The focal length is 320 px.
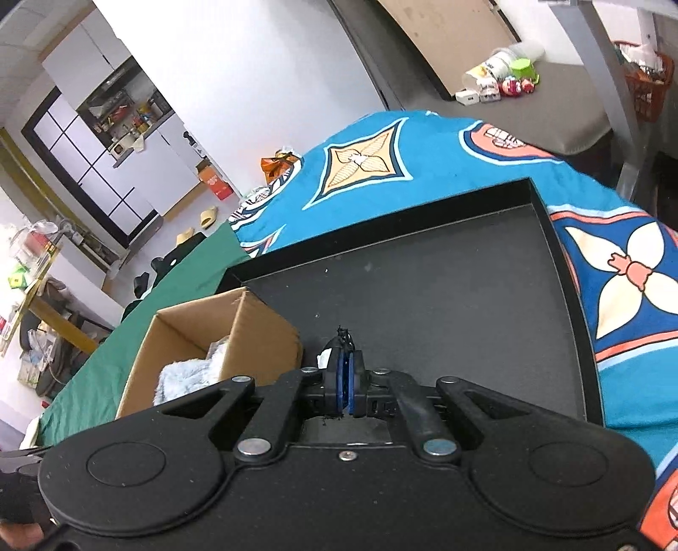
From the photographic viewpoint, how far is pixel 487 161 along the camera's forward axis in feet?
1.14

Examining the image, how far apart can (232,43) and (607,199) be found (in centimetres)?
151.2

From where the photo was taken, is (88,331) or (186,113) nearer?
(186,113)

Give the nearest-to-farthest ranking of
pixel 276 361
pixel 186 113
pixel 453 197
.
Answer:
pixel 276 361, pixel 453 197, pixel 186 113

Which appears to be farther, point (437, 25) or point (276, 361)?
point (437, 25)

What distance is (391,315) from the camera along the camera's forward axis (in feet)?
0.94

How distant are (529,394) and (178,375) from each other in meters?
0.30

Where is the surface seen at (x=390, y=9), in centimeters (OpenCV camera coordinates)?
(9.2, -59.3, 50.0)

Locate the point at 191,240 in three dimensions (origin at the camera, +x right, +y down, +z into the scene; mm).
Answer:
(-701, -172, 1285)

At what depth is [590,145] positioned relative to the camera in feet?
1.06

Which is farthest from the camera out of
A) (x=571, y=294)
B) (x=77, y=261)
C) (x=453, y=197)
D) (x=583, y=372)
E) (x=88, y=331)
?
(x=77, y=261)

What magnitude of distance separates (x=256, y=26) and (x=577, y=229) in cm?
152.3

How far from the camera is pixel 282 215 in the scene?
0.52 meters

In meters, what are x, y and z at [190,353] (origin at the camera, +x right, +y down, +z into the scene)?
(-0.182, 0.085, 0.326)

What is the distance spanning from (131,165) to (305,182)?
8.030ft

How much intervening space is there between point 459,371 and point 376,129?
47.7cm

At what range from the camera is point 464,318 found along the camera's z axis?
0.816ft

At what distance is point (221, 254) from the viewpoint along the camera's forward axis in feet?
1.79

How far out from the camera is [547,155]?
307mm

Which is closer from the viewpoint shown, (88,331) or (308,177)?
(308,177)

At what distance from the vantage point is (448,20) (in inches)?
21.32

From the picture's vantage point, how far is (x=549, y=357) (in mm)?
194

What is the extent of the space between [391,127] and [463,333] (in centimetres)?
41.9
